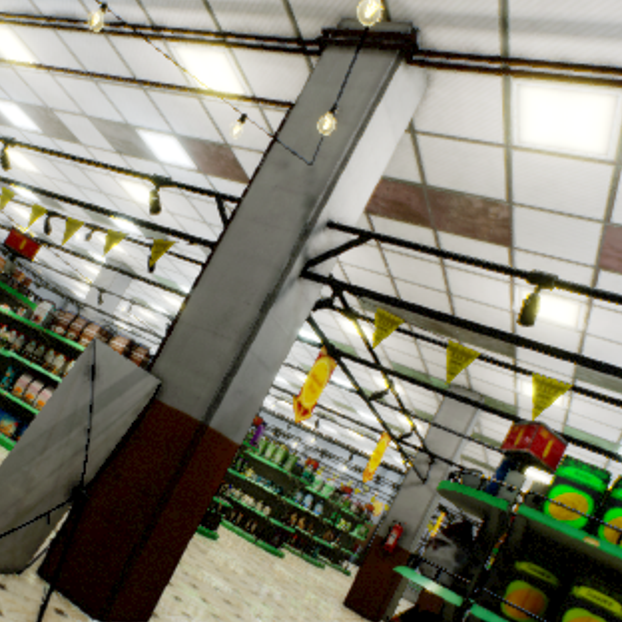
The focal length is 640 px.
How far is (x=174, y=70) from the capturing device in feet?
24.3

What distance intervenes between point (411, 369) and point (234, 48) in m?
8.93

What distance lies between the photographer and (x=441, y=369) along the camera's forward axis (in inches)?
517

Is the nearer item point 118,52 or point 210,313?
point 210,313

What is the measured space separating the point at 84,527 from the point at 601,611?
322 centimetres

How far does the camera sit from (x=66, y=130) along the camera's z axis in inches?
412

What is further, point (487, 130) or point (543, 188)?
point (543, 188)

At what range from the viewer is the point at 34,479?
12.3 ft

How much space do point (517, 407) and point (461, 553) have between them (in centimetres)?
970

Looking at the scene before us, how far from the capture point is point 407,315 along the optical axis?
1123cm

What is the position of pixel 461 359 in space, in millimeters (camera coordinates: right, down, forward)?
(927, 344, 4316)

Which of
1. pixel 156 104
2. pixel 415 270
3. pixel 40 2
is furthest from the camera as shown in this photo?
pixel 415 270

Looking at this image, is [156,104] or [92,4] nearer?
[92,4]

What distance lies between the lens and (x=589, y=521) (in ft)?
12.0

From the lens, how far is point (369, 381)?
55.6 ft

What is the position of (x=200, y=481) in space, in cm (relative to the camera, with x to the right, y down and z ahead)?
(-84, 128, 458)

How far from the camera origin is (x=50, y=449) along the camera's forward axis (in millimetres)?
3735

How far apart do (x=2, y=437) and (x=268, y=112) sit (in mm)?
6093

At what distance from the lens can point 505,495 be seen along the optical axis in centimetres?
414

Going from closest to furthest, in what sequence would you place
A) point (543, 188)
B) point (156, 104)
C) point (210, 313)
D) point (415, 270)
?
point (210, 313), point (543, 188), point (156, 104), point (415, 270)

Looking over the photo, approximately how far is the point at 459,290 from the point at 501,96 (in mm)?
4001

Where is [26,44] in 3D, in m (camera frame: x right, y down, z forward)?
(-3.79, -3.48, 8.36)

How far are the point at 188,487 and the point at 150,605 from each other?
1.00 m
